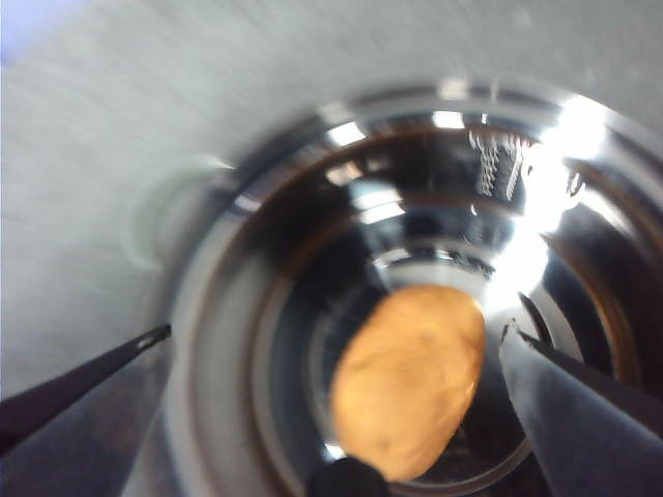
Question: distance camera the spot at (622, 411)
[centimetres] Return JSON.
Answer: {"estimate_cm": 8.7}

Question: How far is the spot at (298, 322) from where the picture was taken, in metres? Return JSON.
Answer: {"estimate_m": 0.274}

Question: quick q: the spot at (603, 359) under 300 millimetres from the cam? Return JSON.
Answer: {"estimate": true}

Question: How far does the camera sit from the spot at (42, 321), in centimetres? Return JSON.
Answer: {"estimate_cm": 36.8}

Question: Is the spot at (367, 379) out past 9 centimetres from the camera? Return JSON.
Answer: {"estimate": true}

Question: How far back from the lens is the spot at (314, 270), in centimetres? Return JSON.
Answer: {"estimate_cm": 27.6}

